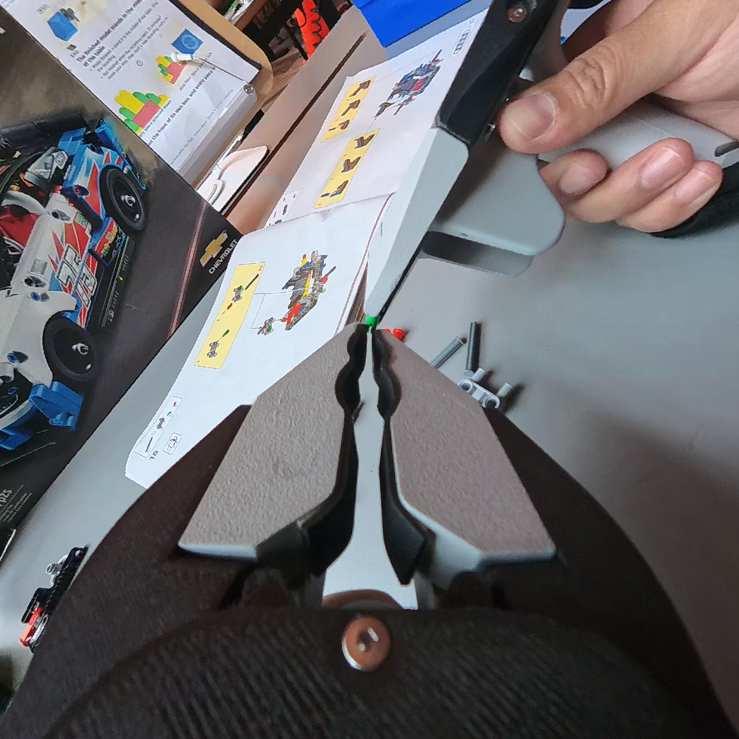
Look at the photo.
Depth estimate for the surface at (x=375, y=515), please. (Unit: inches) Format: JSON
=> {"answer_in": 7.4}
Hey, which is nearer the camera, the surface at (x=618, y=113) or the surface at (x=661, y=56)? Format: JSON
=> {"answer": "surface at (x=661, y=56)"}
the surface at (x=219, y=101) or the surface at (x=130, y=604) nearer to camera
Format: JSON
=> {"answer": "surface at (x=130, y=604)"}
If I drew a straight line from the surface at (x=661, y=56) to the surface at (x=686, y=561), how long would it be? (Unit: inches) Format: JSON
=> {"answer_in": 6.2}
What's the camera depth reading for the surface at (x=484, y=190)? (Unit: inches) Format: JSON
=> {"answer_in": 5.5}
